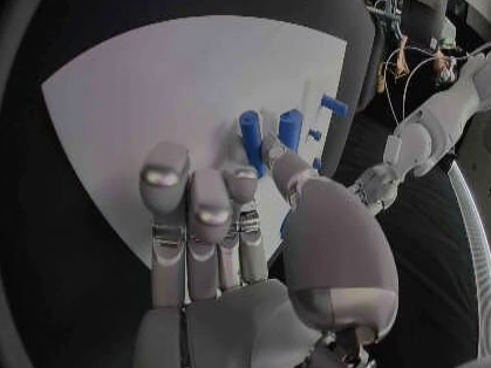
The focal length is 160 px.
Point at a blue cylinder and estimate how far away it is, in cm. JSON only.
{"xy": [291, 121], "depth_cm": 14.4}
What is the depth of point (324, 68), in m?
0.22
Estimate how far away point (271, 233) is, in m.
0.32
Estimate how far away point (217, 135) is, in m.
0.12
